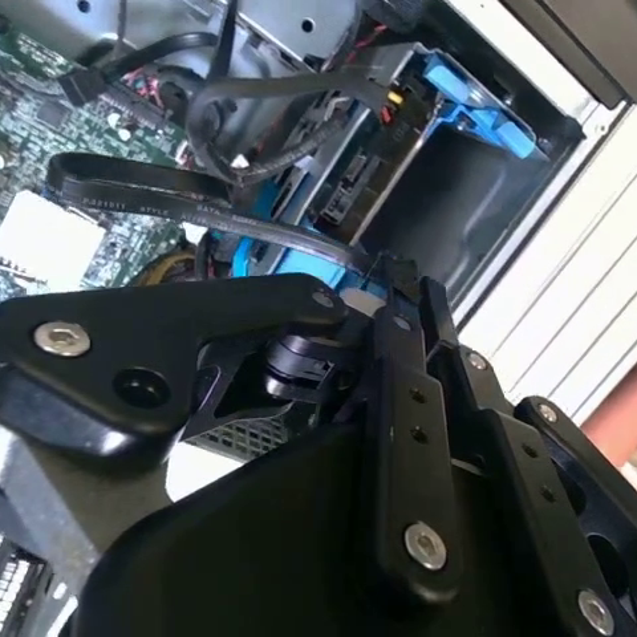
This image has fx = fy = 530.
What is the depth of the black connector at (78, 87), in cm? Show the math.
True span: about 1.9 cm
Opposite edges: (65, 94), (102, 75)
Span in the image = sqrt((102 - 65)^2 + (94 - 75)^2) = 42 px
Depth = focal length * true span / span in the image = 530 * 1.9 / 42 = 24.0 cm
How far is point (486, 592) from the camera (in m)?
0.069
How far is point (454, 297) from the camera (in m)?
0.214
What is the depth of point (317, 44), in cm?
21.6
